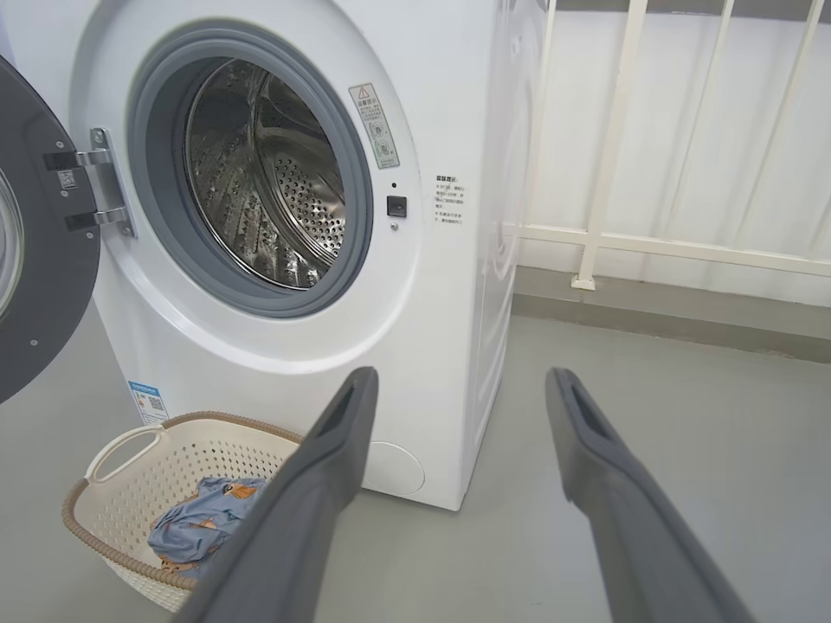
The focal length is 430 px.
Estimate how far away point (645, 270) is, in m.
1.330
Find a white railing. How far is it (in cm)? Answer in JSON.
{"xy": [592, 239], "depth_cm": 122.0}
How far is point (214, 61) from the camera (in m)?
0.473
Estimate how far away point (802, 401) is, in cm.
93.6
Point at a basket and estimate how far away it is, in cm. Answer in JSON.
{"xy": [208, 444], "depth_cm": 64.2}
